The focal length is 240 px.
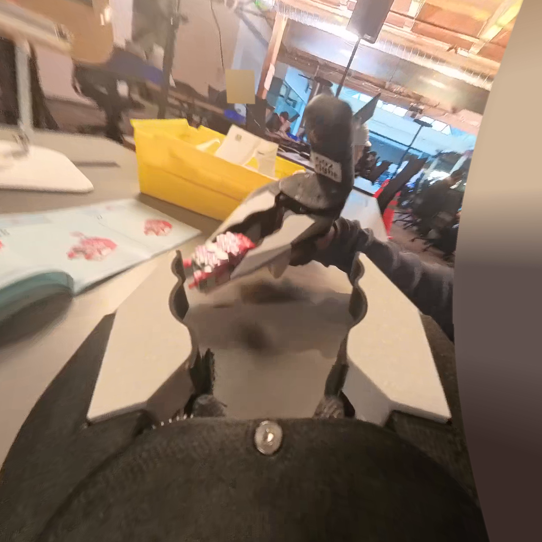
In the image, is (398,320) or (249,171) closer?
(398,320)

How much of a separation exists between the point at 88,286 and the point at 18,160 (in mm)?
295

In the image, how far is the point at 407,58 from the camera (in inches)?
168.47

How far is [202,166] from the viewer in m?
0.367

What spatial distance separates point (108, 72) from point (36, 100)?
0.874 m

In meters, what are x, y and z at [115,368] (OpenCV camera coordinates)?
(-0.044, 0.028, 0.067)

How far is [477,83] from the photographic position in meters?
4.203

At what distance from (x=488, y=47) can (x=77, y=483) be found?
256.83 inches

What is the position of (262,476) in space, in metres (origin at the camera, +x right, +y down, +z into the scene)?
(-0.001, 0.038, 0.044)

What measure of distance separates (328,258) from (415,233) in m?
5.224

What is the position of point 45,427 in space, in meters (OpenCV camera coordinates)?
(-0.052, 0.036, 0.054)

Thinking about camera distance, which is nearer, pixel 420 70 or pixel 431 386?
pixel 431 386

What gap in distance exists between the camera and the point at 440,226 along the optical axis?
3989 millimetres

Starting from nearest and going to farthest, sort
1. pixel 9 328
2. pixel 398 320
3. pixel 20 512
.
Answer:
pixel 20 512, pixel 398 320, pixel 9 328

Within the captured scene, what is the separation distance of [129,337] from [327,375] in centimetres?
18.4

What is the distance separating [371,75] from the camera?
490.2 cm

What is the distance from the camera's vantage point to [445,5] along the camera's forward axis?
12.739 feet

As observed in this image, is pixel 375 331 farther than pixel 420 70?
No

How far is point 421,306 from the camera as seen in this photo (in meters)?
0.333

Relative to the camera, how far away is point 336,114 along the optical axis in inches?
7.99

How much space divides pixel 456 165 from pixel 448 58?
1.874 m

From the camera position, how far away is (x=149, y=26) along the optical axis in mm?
3584

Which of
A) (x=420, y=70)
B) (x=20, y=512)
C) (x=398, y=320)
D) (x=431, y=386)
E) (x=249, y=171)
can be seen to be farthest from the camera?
(x=420, y=70)
